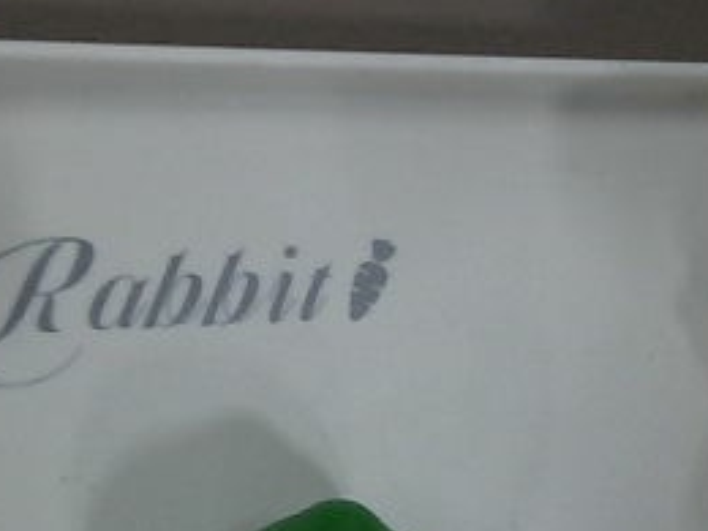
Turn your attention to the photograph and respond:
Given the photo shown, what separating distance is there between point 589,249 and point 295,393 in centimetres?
7.2

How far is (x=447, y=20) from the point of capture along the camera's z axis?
253 millimetres

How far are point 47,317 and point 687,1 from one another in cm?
15.2

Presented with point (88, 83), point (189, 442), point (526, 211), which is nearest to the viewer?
point (88, 83)

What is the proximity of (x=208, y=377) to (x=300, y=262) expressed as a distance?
29 millimetres

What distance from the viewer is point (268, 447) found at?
9.97 inches

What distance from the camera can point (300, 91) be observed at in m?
0.241

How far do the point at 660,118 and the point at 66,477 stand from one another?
0.145 metres

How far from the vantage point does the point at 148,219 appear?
0.768 ft

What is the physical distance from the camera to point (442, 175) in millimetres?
258

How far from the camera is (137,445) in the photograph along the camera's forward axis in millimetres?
242

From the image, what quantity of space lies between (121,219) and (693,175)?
0.128 meters

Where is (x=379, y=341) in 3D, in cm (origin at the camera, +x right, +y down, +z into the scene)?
(0.5, 1.5, 25.9)

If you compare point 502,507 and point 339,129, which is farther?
point 502,507

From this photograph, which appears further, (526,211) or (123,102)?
(526,211)

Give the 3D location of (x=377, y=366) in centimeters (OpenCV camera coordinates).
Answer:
(0.5, 2.0, 26.0)

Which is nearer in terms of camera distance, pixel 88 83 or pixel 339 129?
pixel 88 83

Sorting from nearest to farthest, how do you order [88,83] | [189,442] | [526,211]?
[88,83]
[189,442]
[526,211]

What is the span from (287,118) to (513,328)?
0.069m

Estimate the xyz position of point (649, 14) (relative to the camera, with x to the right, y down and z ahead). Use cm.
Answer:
(6.3, -5.4, 27.2)

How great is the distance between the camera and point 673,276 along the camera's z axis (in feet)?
0.937

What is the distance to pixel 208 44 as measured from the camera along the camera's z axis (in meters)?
0.234

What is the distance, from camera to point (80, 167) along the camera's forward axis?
0.745ft
